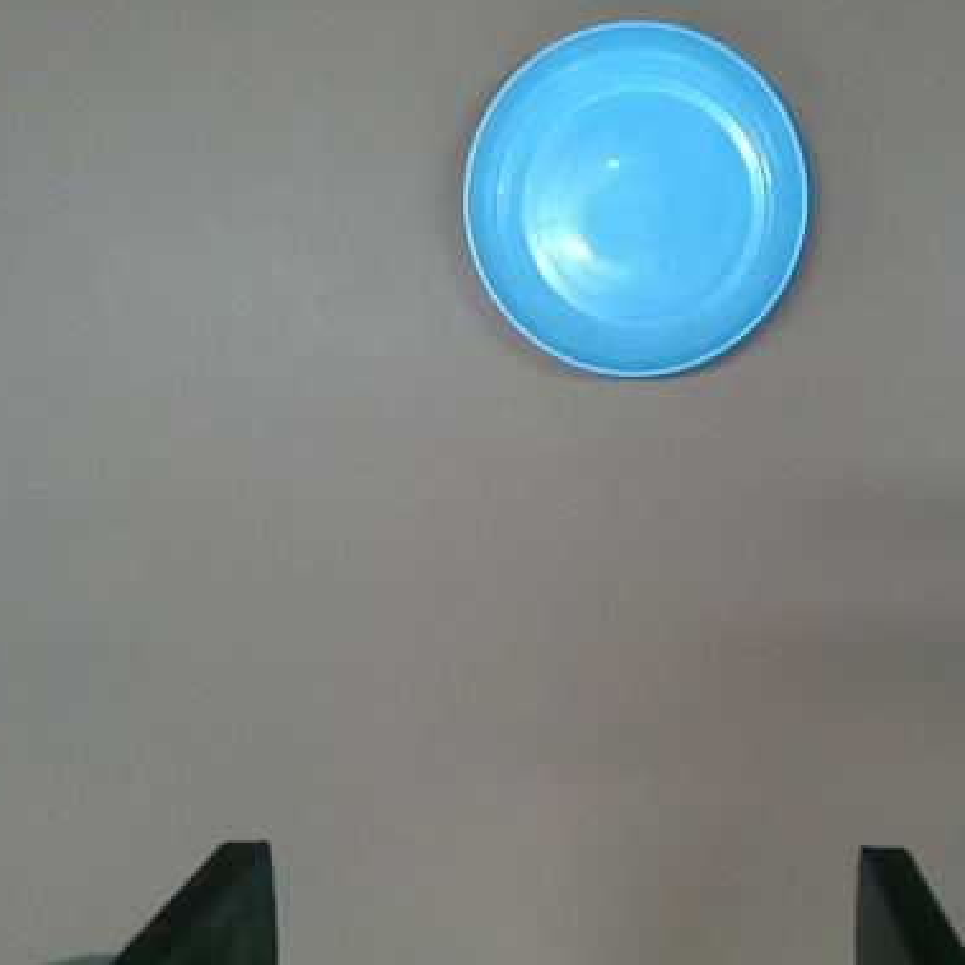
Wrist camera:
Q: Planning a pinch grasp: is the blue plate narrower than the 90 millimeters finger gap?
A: No
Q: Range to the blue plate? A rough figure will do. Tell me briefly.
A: Looks like 585 millimeters.
